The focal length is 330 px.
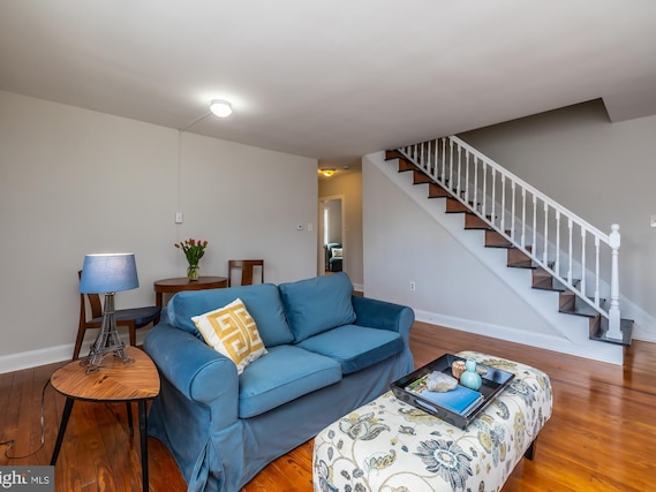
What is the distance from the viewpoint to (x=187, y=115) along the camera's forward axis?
3.32 metres

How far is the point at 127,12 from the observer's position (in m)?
1.82

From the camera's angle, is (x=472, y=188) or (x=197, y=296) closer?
(x=197, y=296)

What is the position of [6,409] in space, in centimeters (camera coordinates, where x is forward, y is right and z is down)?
(226, -209, 107)

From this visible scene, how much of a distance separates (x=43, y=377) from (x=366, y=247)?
12.8 ft

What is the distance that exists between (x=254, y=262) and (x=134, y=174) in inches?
60.9

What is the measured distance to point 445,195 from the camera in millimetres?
4141

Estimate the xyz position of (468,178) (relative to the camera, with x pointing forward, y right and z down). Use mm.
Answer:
(4299, 1879, -906)

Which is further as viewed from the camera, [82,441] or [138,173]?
[138,173]

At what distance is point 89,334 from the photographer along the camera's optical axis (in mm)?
3210

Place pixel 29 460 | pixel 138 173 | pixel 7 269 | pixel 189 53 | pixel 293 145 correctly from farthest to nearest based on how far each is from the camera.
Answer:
pixel 293 145 → pixel 138 173 → pixel 7 269 → pixel 189 53 → pixel 29 460

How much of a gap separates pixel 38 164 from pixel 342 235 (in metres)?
4.84

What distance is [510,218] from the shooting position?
421 cm

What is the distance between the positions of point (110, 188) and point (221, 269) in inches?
56.5

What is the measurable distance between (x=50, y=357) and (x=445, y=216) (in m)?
4.33

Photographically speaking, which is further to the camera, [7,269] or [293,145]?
[293,145]

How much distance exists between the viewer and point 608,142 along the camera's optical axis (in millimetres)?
3531

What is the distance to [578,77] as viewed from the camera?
242cm

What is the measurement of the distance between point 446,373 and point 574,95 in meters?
2.69

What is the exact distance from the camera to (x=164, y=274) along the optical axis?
3694mm

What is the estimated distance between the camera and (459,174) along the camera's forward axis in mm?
4148

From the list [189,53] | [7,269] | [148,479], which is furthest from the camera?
[7,269]

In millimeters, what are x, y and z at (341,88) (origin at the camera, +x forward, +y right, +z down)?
(2659, 118, -1276)
